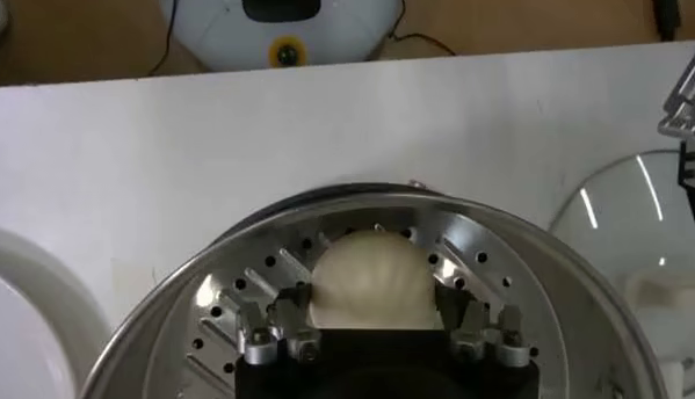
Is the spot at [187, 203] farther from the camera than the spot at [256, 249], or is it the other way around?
spot at [187, 203]

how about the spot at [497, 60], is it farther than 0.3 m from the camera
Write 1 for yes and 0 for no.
1

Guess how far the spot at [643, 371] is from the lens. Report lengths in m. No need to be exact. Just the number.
0.19

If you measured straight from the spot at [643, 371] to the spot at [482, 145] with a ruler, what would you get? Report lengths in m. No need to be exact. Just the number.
0.25

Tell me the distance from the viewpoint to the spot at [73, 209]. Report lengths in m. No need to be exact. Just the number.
0.36

